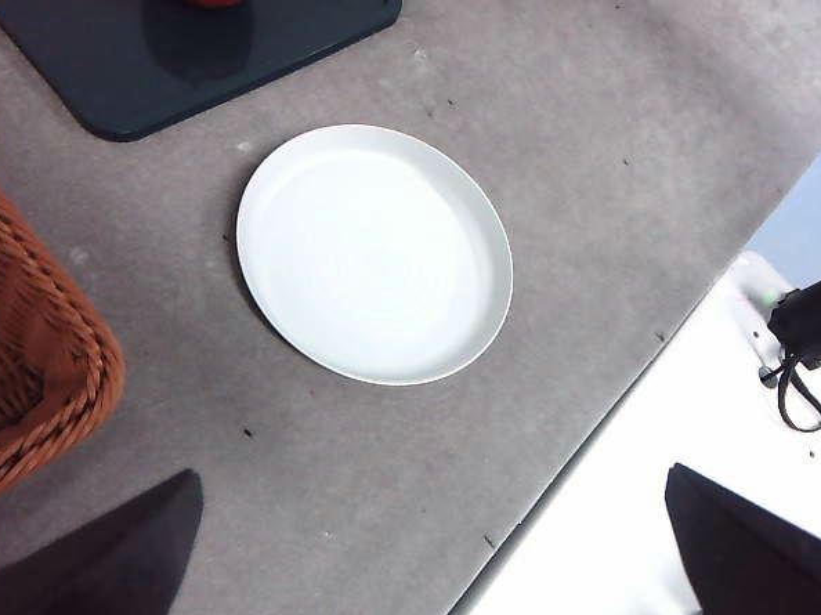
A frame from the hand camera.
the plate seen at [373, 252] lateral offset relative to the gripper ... 4 centimetres left.
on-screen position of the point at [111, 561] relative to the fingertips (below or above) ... Below.
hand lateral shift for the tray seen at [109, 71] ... 20 centimetres left.
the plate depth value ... 42 centimetres.
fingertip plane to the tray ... 32 centimetres.
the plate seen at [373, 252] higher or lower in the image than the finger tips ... Higher.
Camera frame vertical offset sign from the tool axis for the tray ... Up.
